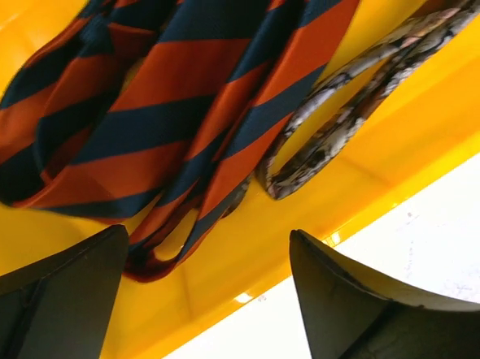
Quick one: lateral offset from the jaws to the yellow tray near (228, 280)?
Best guess: 1.1 centimetres right.
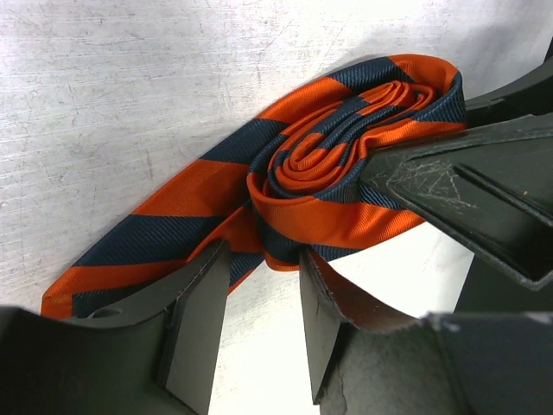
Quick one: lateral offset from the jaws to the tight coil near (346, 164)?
Best guess: 3.2 centimetres right.
